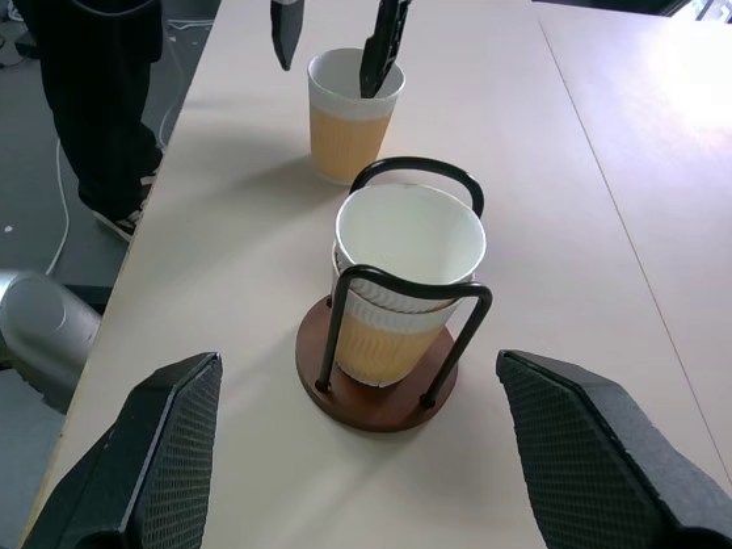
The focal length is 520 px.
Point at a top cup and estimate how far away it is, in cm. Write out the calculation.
Pixel: (348, 124)
Edge pixels: (309, 101), (384, 129)
Span in the image = √((384 - 309)² + (129 - 101)²) = 80 px
True span ≈ 6.0 cm
Depth = focal length · true span / span in the image = 520 · 6.0 / 80 = 39.0 cm
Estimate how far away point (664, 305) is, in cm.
38.5
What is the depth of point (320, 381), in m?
0.295
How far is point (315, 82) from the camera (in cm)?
36.8
